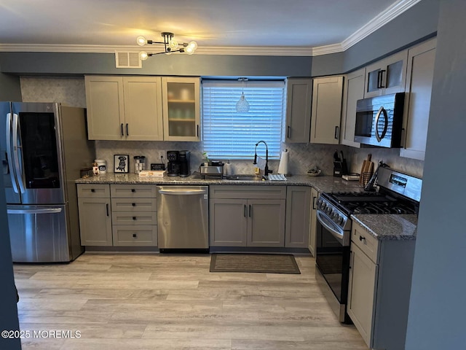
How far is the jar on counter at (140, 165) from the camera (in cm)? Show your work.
Opposite edges: (137, 155), (137, 173)
Real span: about 24.2 cm
Apparent span = 173 - 155 = 18 px
Focal length: about 300 px
Depth = focal length * real span / apparent span = 300 * 24.2 / 18 = 403.3 cm
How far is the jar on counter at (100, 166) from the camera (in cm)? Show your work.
Opposite edges: (99, 159), (99, 174)
Real span: about 19.9 cm
Apparent span = 174 - 159 = 15 px
Depth = focal length * real span / apparent span = 300 * 19.9 / 15 = 398.0 cm
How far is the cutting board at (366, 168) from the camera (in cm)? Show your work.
Opposite edges: (370, 153), (363, 186)
Real span: about 38.3 cm
Apparent span = sqrt((370 - 363)^2 + (186 - 153)^2) = 34 px
Depth = focal length * real span / apparent span = 300 * 38.3 / 34 = 337.9 cm
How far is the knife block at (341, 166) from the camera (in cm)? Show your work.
Opposite edges: (340, 160), (340, 177)
Real span: about 22.0 cm
Apparent span = 177 - 160 = 17 px
Depth = focal length * real span / apparent span = 300 * 22.0 / 17 = 388.2 cm
